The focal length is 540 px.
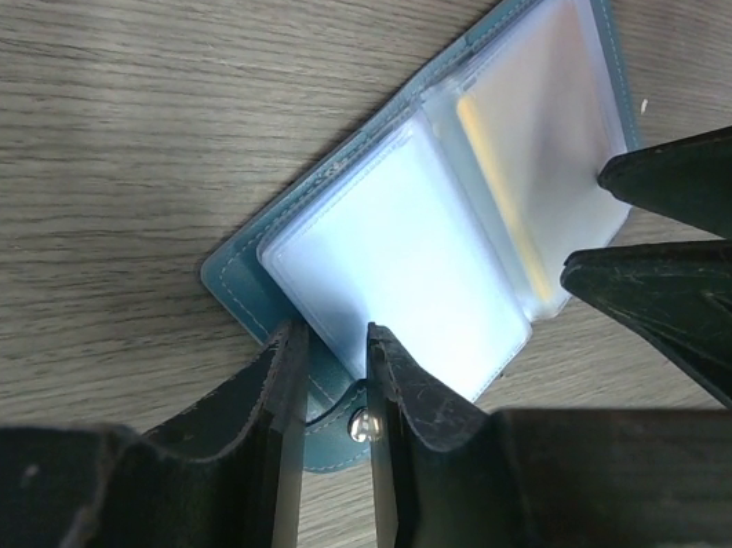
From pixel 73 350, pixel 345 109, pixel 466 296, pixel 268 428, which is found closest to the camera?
pixel 268 428

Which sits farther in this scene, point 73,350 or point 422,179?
point 422,179

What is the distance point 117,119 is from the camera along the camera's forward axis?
0.379ft

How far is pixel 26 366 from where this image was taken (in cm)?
11.9

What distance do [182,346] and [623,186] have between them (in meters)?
0.15

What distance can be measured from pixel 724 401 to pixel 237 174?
0.14 metres

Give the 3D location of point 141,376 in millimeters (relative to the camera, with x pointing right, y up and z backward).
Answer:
(-57, -26, -134)

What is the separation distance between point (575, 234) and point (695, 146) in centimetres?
4.6

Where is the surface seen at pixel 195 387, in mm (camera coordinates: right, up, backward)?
(-46, -30, -143)

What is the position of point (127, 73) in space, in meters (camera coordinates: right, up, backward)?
(-0.051, 0.043, -0.114)

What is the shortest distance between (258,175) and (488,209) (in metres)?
0.07

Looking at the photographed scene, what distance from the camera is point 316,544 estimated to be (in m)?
0.18

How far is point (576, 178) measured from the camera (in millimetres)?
189

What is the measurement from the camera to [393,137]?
0.479 feet

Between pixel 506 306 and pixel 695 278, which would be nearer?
pixel 695 278

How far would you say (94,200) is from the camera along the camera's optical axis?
0.12 meters

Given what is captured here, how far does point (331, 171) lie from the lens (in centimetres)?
14.4

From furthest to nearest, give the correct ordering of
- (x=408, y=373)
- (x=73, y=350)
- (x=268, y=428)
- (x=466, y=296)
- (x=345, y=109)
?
(x=466, y=296) > (x=345, y=109) > (x=73, y=350) > (x=408, y=373) > (x=268, y=428)

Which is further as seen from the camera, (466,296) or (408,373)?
(466,296)

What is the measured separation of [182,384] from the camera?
14.1 cm

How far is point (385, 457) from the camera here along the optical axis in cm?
8.6

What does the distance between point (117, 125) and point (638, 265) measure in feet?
0.44

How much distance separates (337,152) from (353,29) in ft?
0.10
